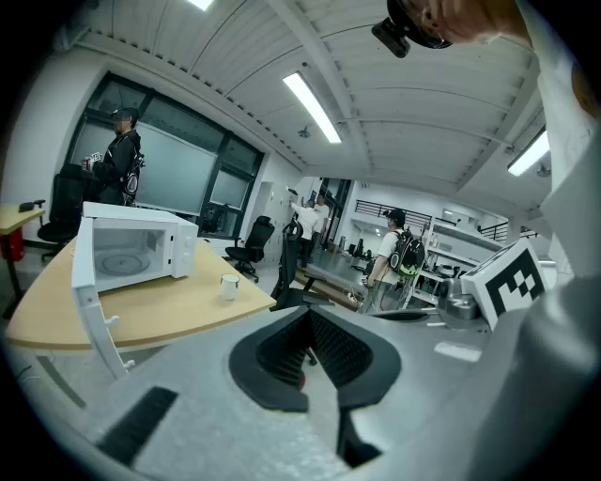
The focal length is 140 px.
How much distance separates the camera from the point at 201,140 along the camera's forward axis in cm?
198.7

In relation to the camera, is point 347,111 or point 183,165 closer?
point 347,111

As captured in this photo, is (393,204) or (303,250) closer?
(303,250)

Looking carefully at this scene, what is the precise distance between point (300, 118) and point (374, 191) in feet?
14.01

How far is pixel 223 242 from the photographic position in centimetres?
284.1

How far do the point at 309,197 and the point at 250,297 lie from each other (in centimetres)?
434.5

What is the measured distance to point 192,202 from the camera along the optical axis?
2243 mm

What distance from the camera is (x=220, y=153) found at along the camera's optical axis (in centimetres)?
232.9

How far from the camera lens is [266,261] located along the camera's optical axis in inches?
127.21

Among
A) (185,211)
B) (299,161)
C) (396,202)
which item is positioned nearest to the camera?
(185,211)

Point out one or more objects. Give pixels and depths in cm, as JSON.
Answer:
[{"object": "cup", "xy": [230, 287], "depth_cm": 52.2}]

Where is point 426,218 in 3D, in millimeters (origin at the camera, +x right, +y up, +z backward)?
(4388, 749, -4114)

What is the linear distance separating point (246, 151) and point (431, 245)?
13.313 ft

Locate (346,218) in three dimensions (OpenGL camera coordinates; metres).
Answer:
(1.693, 0.824, -5.409)

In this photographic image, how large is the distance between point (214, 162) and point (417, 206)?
623.7 centimetres

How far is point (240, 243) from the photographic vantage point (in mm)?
2678

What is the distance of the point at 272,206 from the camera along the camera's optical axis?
9.570ft

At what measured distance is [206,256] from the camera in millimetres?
848
